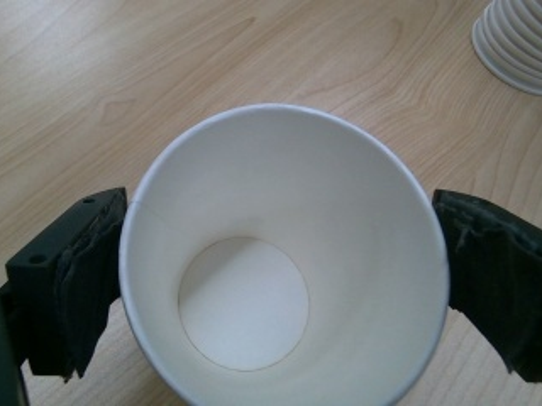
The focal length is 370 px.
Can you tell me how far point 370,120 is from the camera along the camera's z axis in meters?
0.203

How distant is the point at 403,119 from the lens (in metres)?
0.208

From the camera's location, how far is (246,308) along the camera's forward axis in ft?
0.471

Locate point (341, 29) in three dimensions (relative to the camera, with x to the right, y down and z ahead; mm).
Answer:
(43, -106, 229)

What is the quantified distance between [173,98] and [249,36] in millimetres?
64

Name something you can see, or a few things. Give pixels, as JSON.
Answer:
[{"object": "single cup", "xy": [280, 254]}]

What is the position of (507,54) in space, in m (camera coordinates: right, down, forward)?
(0.137, -0.087, 0.225)

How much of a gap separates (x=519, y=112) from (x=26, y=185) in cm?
26.7

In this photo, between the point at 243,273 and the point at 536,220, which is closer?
the point at 243,273

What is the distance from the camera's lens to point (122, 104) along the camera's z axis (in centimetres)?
17.9

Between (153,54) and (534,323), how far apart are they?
0.644ft

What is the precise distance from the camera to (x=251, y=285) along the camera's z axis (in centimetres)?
14.5

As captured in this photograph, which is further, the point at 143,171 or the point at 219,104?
the point at 219,104

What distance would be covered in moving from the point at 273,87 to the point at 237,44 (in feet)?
0.115

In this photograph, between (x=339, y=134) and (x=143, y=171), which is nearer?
(x=339, y=134)

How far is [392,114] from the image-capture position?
0.208 meters

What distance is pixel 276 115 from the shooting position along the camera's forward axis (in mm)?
85

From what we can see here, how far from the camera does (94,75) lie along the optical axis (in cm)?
18.3
